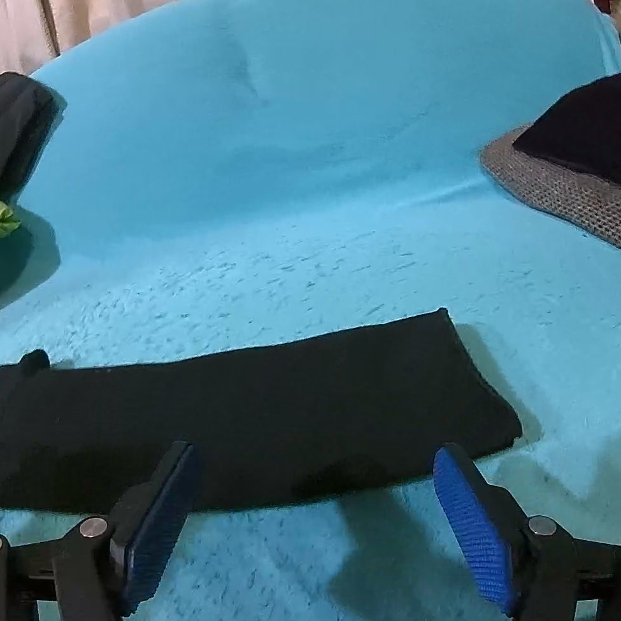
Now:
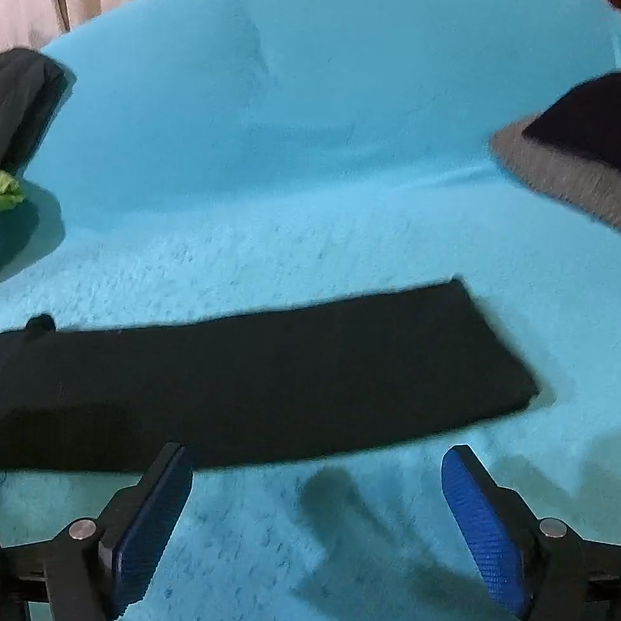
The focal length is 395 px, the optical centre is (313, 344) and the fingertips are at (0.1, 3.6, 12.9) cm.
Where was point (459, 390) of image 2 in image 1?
[441, 431]
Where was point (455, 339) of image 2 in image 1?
[438, 378]
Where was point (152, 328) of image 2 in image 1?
[142, 364]
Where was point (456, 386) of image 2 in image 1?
[439, 428]
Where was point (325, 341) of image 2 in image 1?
[309, 381]
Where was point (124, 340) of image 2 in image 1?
[115, 376]
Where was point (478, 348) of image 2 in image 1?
[461, 388]
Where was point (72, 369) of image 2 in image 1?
[67, 403]
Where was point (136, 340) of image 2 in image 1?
[127, 376]
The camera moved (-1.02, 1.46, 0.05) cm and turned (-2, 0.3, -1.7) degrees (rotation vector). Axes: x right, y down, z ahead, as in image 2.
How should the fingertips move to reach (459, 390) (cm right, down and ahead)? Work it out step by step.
Same point in image 1: (441, 431)
Lens distortion: too large to triangulate
Estimated depth ~ 17.3 cm
Right of the camera ~ 6.7 cm
Down from the camera ~ 2.1 cm
From the fingertips = (right, down, depth) - fingertips = (6.7, 2.1, 17.3) - (0.1, 3.6, 12.9) = (6.6, -1.5, 4.4) cm
Between the fingers? no
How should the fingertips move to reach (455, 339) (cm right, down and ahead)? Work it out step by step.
Same point in image 1: (438, 378)
Lens distortion: small
Corrected for the turn = (438, 378) rotated by (2, -0.3, 1.7) degrees = (435, 368)
Shift in y = 368 - 339 = 29 px
Pixels from centre = 368 - 344 = 24 px
Depth = (focal length * move down - pixels from centre * move ahead) / shift = (395 * 1.46 - 24 * 0.05) / 29 = (576.7 - 1.2) / 29 = 575.5 / 29 = 19.8 cm
Right of the camera ~ 7.5 cm
Down from the camera ~ -0.3 cm
From the fingertips = (right, down, depth) - fingertips = (7.5, -0.3, 19.8) - (0.1, 3.6, 12.9) = (7.4, -3.9, 6.9) cm
Between the fingers? no
